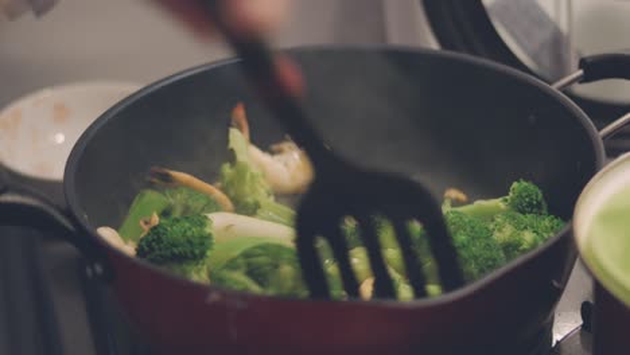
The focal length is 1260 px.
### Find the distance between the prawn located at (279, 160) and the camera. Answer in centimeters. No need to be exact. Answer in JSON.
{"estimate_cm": 74}

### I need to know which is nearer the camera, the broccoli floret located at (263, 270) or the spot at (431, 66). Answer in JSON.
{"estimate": "broccoli floret located at (263, 270)"}

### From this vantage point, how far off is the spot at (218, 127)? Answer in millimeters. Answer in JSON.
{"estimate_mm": 752}

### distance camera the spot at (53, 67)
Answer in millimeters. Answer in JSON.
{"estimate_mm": 904}

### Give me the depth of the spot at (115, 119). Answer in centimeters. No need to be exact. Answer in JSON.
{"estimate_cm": 68}

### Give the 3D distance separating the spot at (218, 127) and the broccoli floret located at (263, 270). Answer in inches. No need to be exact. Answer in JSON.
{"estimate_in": 6}

